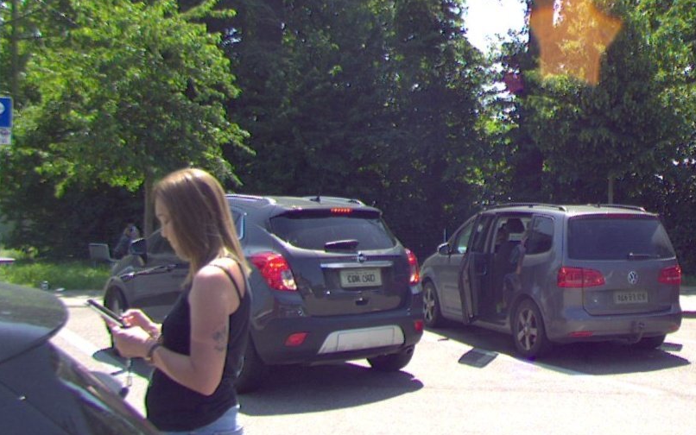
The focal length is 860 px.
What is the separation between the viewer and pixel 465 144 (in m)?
27.3

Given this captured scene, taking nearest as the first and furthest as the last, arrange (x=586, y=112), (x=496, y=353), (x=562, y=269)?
(x=562, y=269)
(x=496, y=353)
(x=586, y=112)

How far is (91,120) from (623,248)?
1290cm

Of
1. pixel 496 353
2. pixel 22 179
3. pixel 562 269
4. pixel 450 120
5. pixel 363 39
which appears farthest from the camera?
pixel 22 179

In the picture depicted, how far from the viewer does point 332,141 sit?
28510 millimetres

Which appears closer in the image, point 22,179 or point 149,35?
point 149,35

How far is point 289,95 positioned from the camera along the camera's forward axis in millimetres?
27221

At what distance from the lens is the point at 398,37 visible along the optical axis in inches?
1085

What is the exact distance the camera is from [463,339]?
10.3m

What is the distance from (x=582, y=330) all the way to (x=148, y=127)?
1294 centimetres

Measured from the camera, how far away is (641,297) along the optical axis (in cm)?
857

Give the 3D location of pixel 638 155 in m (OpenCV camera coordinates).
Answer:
(6.03, -1.24, 17.13)

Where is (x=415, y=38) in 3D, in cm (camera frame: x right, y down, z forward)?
(211, -532, 2648)

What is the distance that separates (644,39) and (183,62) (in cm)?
1040

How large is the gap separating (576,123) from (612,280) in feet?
31.5

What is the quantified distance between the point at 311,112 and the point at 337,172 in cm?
244

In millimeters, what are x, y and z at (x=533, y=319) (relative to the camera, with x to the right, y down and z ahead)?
(1969, 1047, 8932)

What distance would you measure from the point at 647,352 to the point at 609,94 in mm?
8852

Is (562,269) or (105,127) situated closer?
(562,269)

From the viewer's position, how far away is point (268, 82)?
86.7ft

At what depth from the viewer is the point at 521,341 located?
9179 mm

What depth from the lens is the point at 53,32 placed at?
32155 mm
